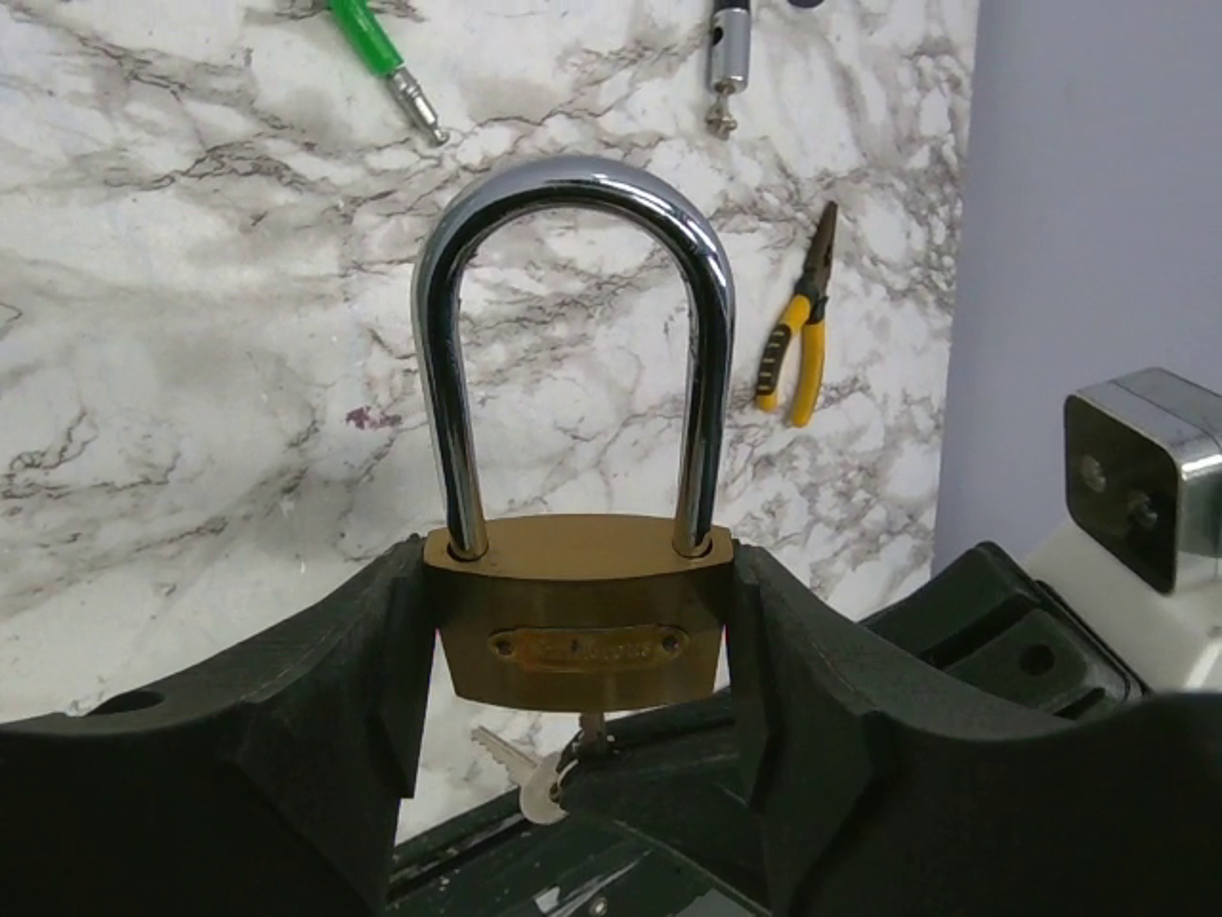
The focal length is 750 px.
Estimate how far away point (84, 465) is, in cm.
25.4
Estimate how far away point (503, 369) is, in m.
0.366
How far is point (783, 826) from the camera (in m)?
0.093
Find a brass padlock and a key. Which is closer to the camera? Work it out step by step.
Brass padlock: at (569, 612), depth ~ 13.9 cm
Key: at (545, 774), depth ~ 18.8 cm
Comparison: 13.9 < 18.8
Closer to the camera: brass padlock
